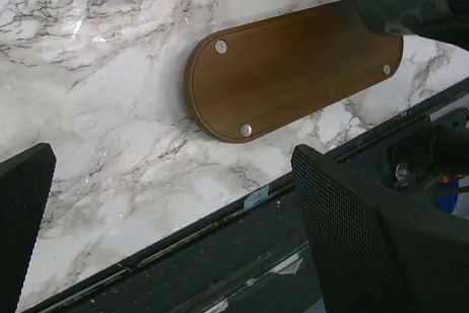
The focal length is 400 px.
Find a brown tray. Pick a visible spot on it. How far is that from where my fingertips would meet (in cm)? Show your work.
Where the fingertips would meet: pixel (172, 153), depth ~ 14.9 cm
Brown tray: pixel (264, 74), depth ~ 36.5 cm
Forward = object depth - fingertip depth = 36.5 - 14.9 = 21.6 cm
Right of the fingertips ~ 7.5 cm
Down from the fingertips ~ -4.4 cm
Straight-line distance = sqrt(forward**2 + right**2 + down**2) = sqrt(21.6**2 + 7.5**2 + (-4.4)**2) = 23.3 cm
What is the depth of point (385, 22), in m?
0.354
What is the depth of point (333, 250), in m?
0.111
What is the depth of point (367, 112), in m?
0.482
